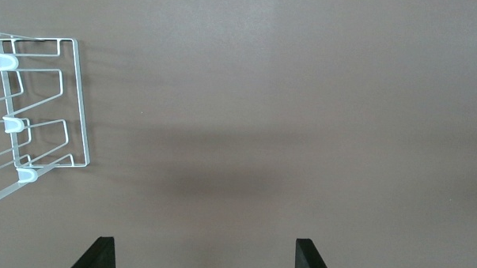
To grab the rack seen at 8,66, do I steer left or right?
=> Left
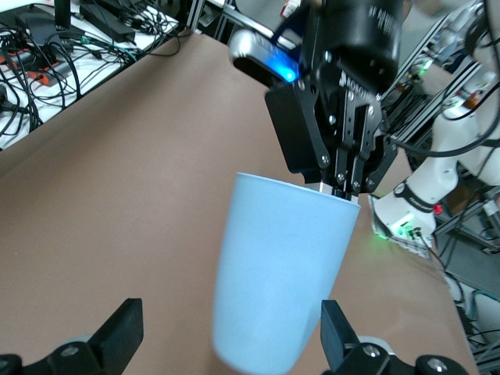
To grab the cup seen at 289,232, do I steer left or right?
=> Right
